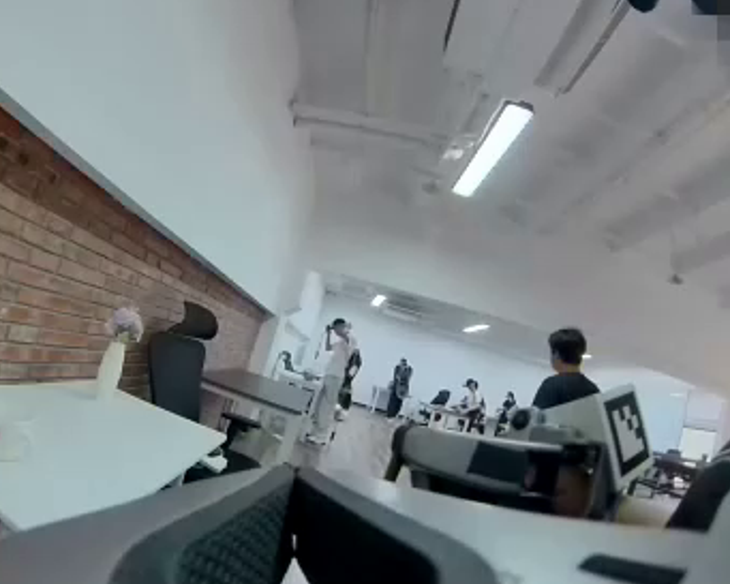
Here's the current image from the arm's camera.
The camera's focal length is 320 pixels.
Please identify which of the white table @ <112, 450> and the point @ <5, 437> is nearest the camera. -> point @ <5, 437>
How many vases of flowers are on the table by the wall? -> There is one vase of flowers on that table.
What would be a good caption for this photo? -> A busy, brightly lit office seen from a tilted, low-angle camera.
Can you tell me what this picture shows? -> It shows a tilted view of an open office with a brick wall on the left, desks and chairs, and several people standing or sitting further back.
